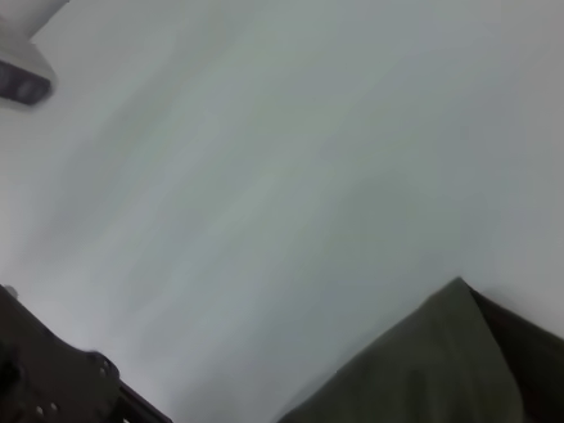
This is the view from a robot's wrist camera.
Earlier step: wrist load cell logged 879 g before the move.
What is the distance between the camera and pixel (240, 316)? 44.7 cm
Let me check the distance from pixel (458, 220) to the spot located at (447, 406). 10.7 cm
how far away is pixel (32, 413) from the camera in this shot 31.0 cm
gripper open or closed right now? looks open
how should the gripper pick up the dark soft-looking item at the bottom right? pinch a raised fold gently
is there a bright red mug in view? no
What's farther from the viewpoint: pixel (424, 275) or the spot located at (447, 406)? pixel (424, 275)
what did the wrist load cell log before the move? 879 g
